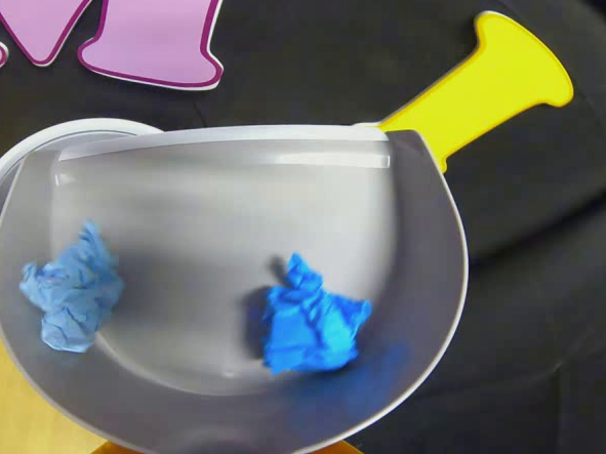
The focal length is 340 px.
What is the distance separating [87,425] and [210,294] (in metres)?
0.09

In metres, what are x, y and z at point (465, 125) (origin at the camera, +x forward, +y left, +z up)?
(0.324, -0.190, 0.132)

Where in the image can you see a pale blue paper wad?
(72, 290)

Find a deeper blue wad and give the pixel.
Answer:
(310, 321)

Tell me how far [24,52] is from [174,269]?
1.068 feet

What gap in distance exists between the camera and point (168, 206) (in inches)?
6.51

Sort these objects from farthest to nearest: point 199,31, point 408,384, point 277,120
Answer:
point 277,120 → point 199,31 → point 408,384

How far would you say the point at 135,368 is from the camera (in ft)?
0.43

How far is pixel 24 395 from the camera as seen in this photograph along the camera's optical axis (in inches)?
10.11

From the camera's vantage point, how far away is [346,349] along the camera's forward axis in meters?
0.14

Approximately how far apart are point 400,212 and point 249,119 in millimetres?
231

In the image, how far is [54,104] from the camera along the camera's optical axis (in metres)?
0.29

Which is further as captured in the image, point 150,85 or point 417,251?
point 150,85

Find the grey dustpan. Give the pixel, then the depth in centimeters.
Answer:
[217, 186], 17.1 centimeters

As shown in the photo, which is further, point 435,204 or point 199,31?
point 199,31

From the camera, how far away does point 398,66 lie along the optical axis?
0.27 meters

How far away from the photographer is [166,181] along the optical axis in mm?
167

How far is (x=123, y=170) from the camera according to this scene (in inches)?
6.43

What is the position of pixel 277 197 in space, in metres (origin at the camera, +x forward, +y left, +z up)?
(0.175, 0.013, 0.018)

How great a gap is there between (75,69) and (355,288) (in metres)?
0.35
